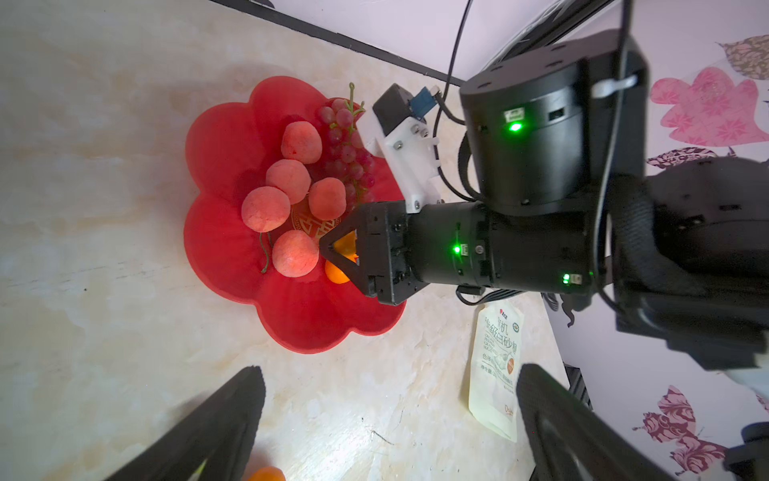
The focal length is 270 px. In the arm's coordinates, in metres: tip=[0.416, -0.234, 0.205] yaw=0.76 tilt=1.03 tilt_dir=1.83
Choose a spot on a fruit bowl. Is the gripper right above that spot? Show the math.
Fruit bowl: at (311, 311)
Where the gripper would land: (247, 364)
Gap right in the image: about 0.042 m
Gap up in the image: about 0.041 m
Image right, in the arm's axes = (cos(yaw), sin(yaw)) = (cos(0.76), sin(0.76)) = (0.725, 0.689)
Image up, in the arm's axes = (-sin(yaw), cos(yaw)) = (-0.689, 0.725)
Move = gap right * image right + gap up * image up = 0.042 * (0.725, 0.689) + 0.041 * (-0.689, 0.725) = (0.002, 0.059) m
Target = tip + move = (0.416, -0.234) + (0.002, 0.059) = (0.418, -0.175) m
Length of the move = sqrt(0.002^2 + 0.059^2) = 0.059 m
Lined up (within 0.02 m)? 0.059 >= 0.02, so no
